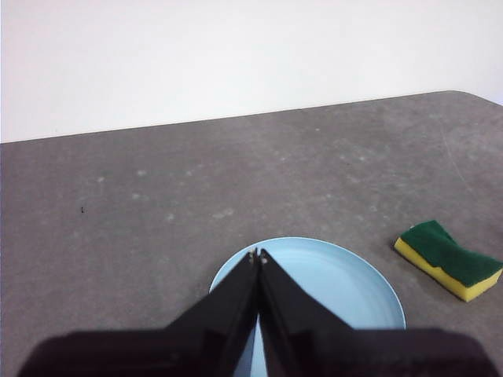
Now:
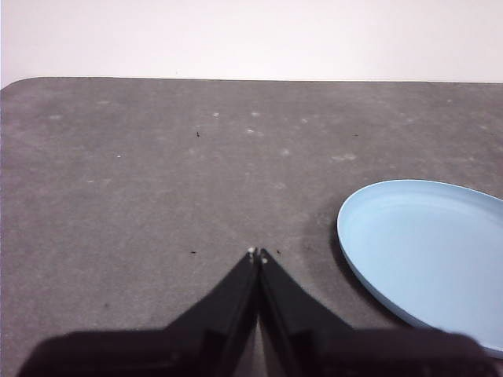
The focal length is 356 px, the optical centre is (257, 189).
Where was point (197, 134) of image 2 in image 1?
[82, 210]
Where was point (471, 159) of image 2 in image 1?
[329, 195]
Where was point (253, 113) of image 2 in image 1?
[139, 172]
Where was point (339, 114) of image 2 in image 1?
[221, 160]
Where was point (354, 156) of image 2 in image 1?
[232, 211]
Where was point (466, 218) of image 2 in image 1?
[316, 265]
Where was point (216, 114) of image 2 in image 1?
[101, 179]
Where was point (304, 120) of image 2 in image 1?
[189, 173]
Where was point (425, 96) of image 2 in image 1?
[297, 128]
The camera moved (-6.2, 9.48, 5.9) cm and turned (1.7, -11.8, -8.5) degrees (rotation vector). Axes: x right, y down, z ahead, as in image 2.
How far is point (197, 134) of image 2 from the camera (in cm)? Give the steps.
In image 1: (82, 210)
Lens distortion: small
Corrected for the turn = (82, 210) rotated by (-1.7, 11.8, 8.5) degrees = (164, 200)
Parallax in y = 200 − 134 = 66 px
Pixels from centre = 200 − 189 = 11 px
Depth = (focal length × move down − pixels from centre × move ahead) / parallax = (356 × 9.48 − 11 × 5.9) / 66 = (3374.88 − 64.9) / 66 = 3309.98 / 66 = 50.2 cm
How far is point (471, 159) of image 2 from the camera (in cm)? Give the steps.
In image 1: (329, 195)
Lens distortion: small
Corrected for the turn = (329, 195) rotated by (-1.7, 11.8, 8.5) degrees = (407, 223)
Parallax in x = 407 − 471 = -64 px
Pixels from centre = 407 − 257 = 150 px
Depth = (focal length × move right − pixels from centre × move ahead) / parallax = (356 × (-6.2) − 150 × 5.9) / (-64) = (-2207.2 − 885) / (-64) = -3092.2 / (-64) = 48.3 cm
